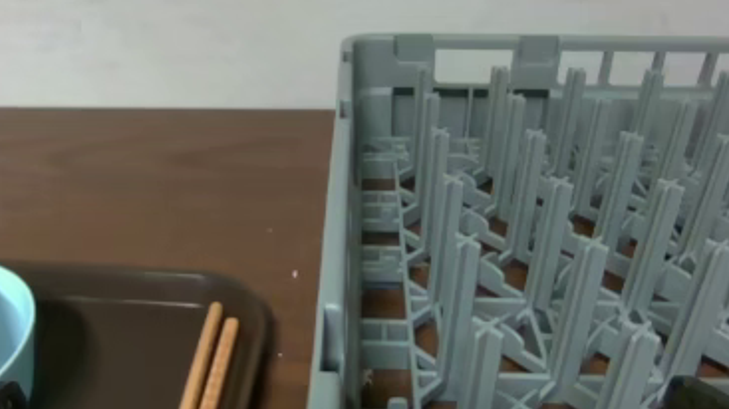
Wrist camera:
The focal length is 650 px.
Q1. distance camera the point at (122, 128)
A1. 22.6 in.

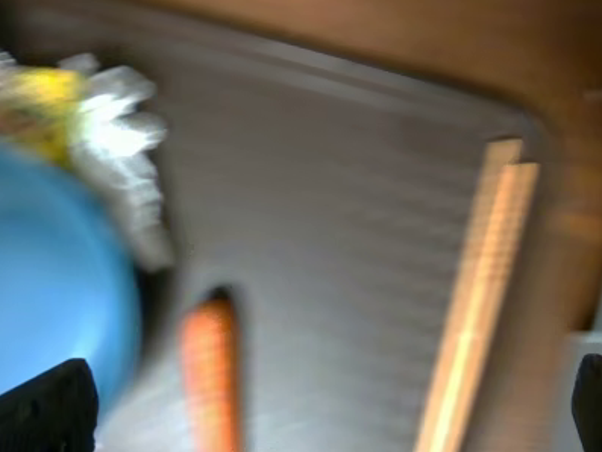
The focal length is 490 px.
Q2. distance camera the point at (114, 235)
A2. 11.2 in.

